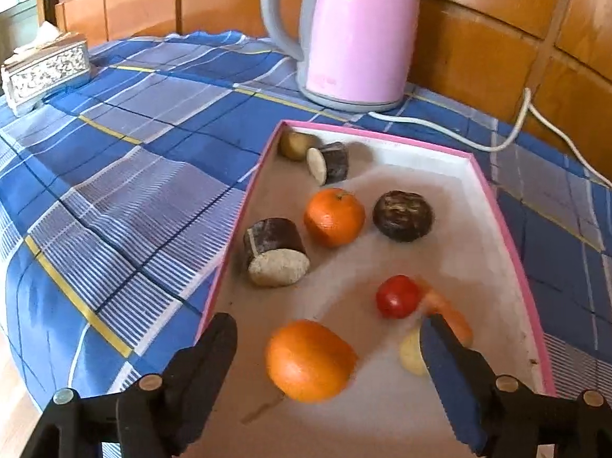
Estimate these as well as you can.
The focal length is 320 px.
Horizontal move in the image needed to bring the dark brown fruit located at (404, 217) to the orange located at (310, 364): left.
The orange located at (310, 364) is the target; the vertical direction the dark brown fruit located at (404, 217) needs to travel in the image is down.
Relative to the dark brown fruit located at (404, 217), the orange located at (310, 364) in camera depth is closer.
